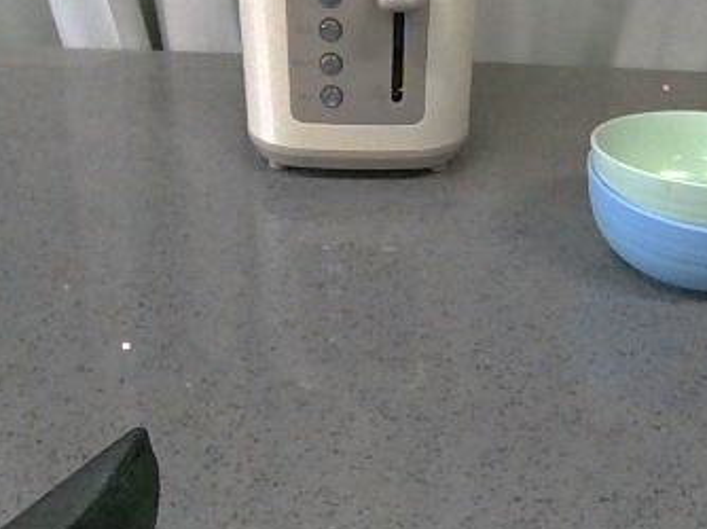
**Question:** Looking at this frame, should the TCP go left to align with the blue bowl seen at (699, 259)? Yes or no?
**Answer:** no

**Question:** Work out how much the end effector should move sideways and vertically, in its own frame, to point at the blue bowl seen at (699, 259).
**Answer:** 13.2 cm to the right, then 13.4 cm down

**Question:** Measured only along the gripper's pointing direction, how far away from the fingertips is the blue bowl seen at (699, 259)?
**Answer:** 29.8 cm

